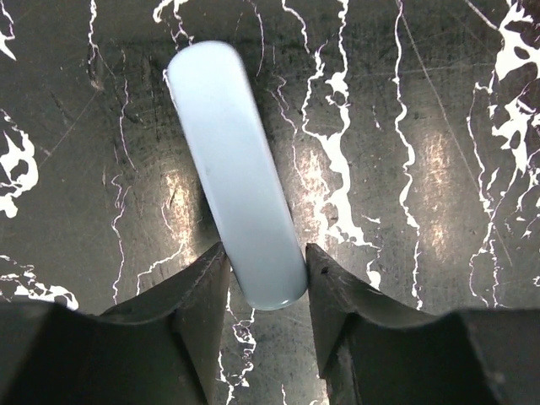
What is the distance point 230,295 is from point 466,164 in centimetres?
14.6

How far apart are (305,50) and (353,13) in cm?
2.8

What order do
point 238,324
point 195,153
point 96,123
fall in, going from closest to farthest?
point 195,153 < point 96,123 < point 238,324

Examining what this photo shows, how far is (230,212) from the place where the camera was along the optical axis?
0.130 m

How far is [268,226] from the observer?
0.131 metres

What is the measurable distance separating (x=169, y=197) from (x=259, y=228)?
0.059 metres

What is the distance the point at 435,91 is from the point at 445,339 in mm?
157

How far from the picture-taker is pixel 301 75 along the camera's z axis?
6.10 inches

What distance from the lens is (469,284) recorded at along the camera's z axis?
0.196 metres

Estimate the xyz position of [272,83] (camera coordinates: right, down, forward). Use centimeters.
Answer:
(0.0, -5.7, 15.5)

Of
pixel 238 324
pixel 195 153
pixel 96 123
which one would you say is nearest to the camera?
pixel 195 153

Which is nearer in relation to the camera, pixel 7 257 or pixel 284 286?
pixel 284 286

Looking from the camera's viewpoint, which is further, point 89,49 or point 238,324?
point 238,324

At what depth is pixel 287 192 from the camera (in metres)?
0.169

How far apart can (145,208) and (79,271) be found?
0.162 ft

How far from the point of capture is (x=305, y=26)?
149mm

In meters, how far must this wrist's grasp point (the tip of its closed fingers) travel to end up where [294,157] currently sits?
0.048

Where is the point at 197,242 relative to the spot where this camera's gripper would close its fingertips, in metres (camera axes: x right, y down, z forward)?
(-0.037, 0.000, 0.023)

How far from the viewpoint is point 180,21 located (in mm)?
144

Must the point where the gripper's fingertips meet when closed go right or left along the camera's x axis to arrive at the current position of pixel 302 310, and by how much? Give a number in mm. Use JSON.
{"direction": "right", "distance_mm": 20}

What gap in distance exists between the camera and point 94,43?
0.143 meters

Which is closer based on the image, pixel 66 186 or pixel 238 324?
pixel 66 186

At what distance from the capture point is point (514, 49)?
161mm

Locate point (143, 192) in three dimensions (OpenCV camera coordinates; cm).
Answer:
(-6.3, -0.6, 16.2)

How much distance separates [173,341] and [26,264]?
14.7 centimetres

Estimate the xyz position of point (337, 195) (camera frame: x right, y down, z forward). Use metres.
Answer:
(0.034, -0.005, 0.172)

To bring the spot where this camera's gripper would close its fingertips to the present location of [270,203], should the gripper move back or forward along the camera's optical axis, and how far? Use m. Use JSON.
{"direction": "back", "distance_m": 0.019}
